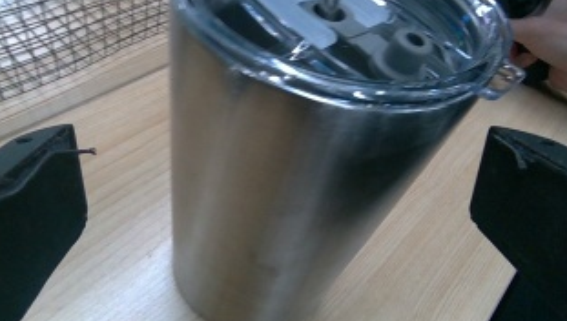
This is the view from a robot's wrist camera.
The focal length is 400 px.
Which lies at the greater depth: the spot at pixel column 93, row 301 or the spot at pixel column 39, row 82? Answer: the spot at pixel column 39, row 82
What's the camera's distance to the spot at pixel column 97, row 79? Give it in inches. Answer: around 11.2 inches
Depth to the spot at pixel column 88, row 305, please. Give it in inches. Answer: around 7.5 inches
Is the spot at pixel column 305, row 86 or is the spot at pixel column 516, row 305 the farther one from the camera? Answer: the spot at pixel column 516, row 305
